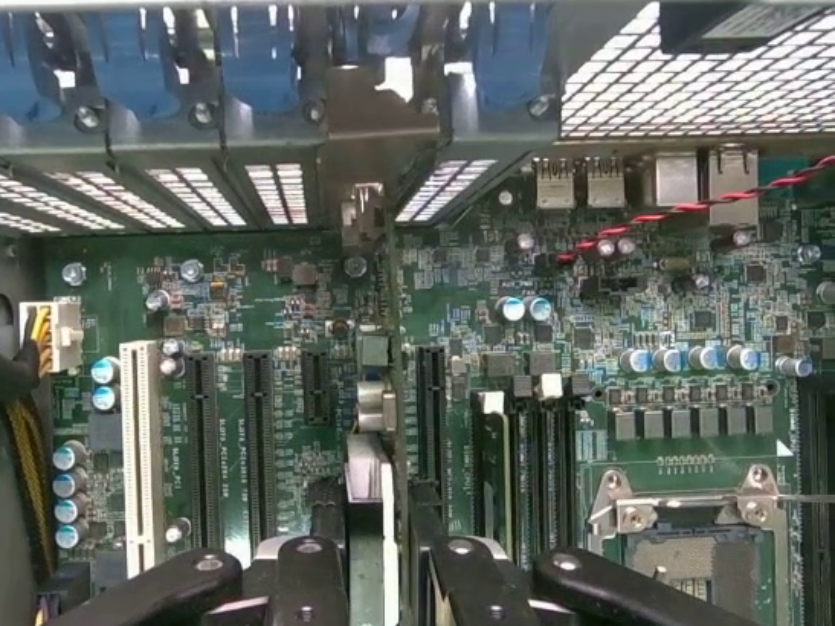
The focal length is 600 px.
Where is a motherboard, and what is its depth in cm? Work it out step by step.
Position in the image: (599, 402)
Endpoints: (54, 431), (798, 394)
Size in the image = √((798 - 54)² + (431 - 394)²) = 745 px
Real size ≈ 27.4 cm
Depth = focal length · real size / size in the image = 600 · 27.4 / 745 = 22.1 cm
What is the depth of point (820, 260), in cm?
22.4
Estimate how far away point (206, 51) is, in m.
0.106
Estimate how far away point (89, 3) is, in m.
0.067
